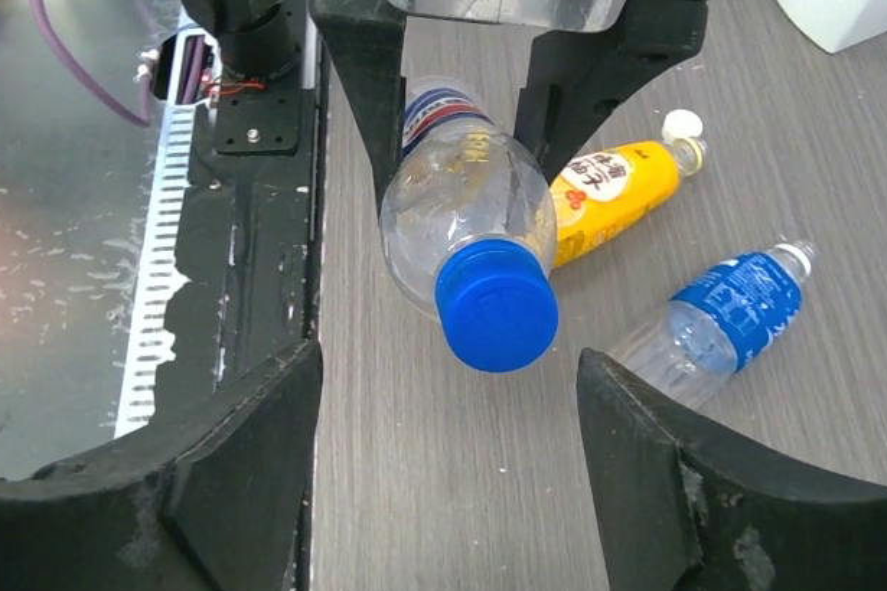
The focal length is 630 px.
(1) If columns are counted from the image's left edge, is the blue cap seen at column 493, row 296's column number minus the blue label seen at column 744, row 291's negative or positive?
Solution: Negative.
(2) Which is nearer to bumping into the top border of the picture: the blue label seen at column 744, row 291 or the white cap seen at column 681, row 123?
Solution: The white cap.
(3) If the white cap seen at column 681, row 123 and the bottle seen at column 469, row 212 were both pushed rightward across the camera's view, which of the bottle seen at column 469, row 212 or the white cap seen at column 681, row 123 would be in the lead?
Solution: The white cap.
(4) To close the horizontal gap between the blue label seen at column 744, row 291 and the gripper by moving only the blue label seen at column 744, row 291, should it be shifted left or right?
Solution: Left.
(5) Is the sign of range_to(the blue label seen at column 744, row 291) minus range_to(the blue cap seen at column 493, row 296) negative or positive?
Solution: Positive.
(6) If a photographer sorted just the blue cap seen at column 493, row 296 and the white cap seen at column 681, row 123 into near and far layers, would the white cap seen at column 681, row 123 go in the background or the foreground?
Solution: The background.
